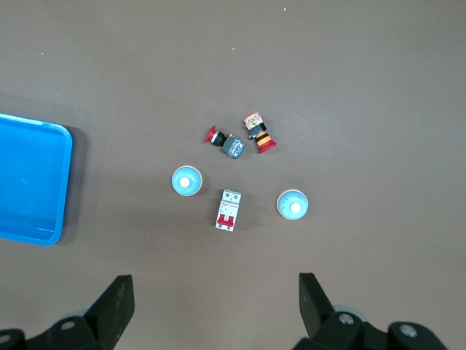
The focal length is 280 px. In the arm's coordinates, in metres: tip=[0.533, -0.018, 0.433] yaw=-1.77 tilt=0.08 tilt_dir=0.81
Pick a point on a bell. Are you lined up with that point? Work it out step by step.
Bell: pixel (293, 205)
Spot straight below the gripper: (241, 188)
Offset right in the image ≈ 0.104 m
Offset up in the image ≈ -0.030 m
Image right, in the arm's axes = (cos(yaw), sin(yaw)) = (cos(-1.77), sin(-1.77)) = (-0.198, -0.980)
Image up, in the arm's axes = (-sin(yaw), cos(yaw)) = (0.980, -0.198)
Move = offset right × image right + offset up × image up = 0.104 × (-0.198, -0.980) + (-0.030) × (0.980, -0.198) = (-0.050, -0.096) m
New position = tip + move = (0.533, -0.018) + (-0.050, -0.096) = (0.483, -0.114) m
Distance to move = √((-0.050)² + (-0.096)²) = 0.108 m
Lined up (within 0.02 m)? 0.108 ≥ 0.02, so no
